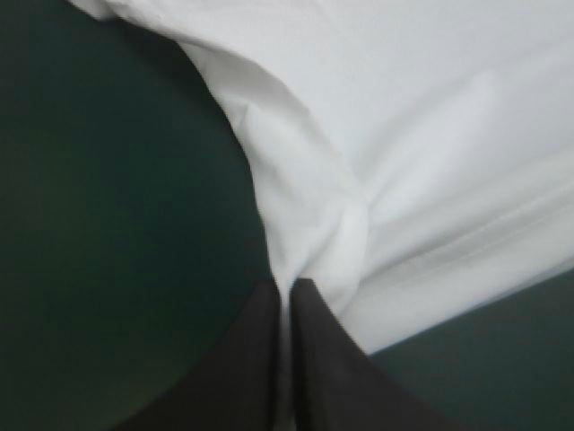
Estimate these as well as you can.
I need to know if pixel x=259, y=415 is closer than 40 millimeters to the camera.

No.

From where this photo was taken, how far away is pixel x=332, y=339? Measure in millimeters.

Its depth is about 85 millimeters.

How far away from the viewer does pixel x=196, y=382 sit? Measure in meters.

Roughly 0.071 meters.

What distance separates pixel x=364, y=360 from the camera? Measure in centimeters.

Estimated at 7.7 centimeters.

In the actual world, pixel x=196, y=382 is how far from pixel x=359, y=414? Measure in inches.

It's about 1.0 inches.

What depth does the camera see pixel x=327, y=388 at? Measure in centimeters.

About 6.9 centimeters from the camera.

